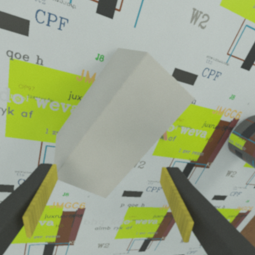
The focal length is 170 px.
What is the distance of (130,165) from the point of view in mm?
159

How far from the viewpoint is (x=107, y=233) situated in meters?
0.323

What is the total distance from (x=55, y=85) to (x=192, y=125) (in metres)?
0.198

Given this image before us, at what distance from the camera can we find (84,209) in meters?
0.277

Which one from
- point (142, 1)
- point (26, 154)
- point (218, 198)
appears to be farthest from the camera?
point (218, 198)

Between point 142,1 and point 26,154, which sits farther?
point 26,154

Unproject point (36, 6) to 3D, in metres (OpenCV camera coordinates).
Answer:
(-0.081, -0.108, 0.145)

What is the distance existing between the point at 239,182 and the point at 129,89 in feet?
1.176

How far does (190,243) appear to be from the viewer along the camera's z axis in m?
0.433

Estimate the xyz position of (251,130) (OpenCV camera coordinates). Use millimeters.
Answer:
(176, 4, 269)

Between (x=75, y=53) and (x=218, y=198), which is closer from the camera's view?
(x=75, y=53)

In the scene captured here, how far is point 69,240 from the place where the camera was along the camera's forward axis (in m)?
0.301

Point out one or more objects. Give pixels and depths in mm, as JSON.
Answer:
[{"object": "box", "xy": [118, 121], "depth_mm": 135}]

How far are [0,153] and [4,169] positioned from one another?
24 mm

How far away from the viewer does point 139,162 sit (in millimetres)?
268

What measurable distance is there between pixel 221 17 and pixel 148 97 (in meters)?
0.153

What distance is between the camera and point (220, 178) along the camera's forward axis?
1.140 feet

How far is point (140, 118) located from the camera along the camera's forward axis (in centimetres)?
14.0
